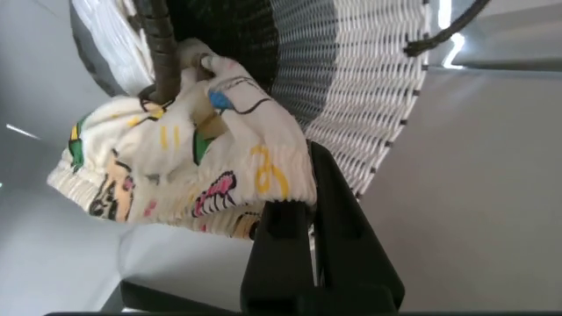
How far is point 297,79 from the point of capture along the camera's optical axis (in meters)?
0.493

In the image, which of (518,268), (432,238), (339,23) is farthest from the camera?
(432,238)

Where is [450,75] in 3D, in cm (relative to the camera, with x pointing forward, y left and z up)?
(96.0, -58.5, 28.3)

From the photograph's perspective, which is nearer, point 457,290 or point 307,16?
point 307,16

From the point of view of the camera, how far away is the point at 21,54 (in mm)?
461

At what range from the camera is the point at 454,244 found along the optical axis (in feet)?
2.502

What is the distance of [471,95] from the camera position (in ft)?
2.920

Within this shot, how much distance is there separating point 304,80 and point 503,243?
661 mm

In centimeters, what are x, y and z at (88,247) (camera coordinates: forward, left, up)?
(57.4, 39.1, -18.2)

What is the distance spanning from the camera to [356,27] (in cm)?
38.9

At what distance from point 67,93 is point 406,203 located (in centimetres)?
89.8

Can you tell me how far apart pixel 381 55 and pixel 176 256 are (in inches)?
24.40

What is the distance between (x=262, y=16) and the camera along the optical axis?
525 mm

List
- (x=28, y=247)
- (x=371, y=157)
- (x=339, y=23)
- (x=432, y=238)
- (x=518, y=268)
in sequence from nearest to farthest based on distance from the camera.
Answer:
1. (x=371, y=157)
2. (x=339, y=23)
3. (x=28, y=247)
4. (x=518, y=268)
5. (x=432, y=238)

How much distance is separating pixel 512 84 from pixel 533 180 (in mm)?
300

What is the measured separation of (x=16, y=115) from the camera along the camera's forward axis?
0.472m

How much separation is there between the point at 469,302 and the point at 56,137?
0.979 metres

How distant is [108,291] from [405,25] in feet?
2.444

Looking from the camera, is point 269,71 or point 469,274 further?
point 469,274

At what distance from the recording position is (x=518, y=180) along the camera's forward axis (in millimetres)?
731

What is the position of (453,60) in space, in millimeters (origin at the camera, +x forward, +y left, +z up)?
(1040, -644, 363)

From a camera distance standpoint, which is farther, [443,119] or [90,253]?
[443,119]

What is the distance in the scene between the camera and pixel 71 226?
0.551m
